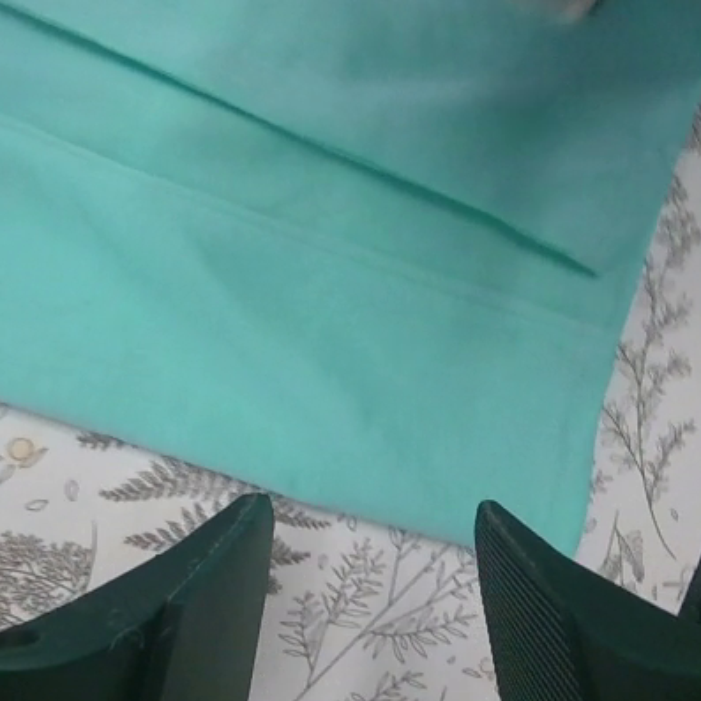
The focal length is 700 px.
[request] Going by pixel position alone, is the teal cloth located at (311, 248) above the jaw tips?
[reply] yes
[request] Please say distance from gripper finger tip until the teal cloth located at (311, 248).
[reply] roughly 4.8 inches
